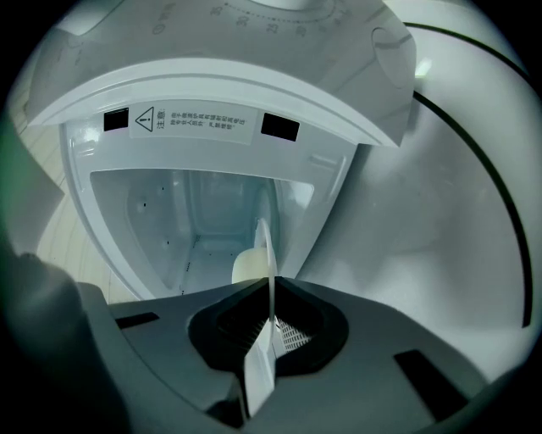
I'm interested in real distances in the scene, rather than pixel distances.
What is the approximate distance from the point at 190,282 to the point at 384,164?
0.388 m

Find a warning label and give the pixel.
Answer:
(192, 124)

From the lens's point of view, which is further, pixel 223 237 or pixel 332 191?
pixel 223 237

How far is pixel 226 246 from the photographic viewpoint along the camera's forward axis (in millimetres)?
384

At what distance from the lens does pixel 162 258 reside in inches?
8.11

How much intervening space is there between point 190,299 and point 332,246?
0.135m

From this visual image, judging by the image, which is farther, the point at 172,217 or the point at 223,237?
the point at 223,237

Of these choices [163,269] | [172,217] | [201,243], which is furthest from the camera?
[201,243]

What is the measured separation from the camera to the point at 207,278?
0.280 meters

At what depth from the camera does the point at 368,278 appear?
85 mm

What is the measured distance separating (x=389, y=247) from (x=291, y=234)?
0.267ft

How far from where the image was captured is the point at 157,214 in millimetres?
204

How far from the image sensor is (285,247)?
128 mm

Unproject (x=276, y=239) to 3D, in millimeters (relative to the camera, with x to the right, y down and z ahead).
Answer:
(4, 28, 147)

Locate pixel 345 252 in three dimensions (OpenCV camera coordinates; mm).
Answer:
(70, 36, 112)

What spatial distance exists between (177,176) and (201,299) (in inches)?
11.42

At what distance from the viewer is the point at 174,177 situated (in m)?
0.238

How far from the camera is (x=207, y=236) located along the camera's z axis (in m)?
0.381
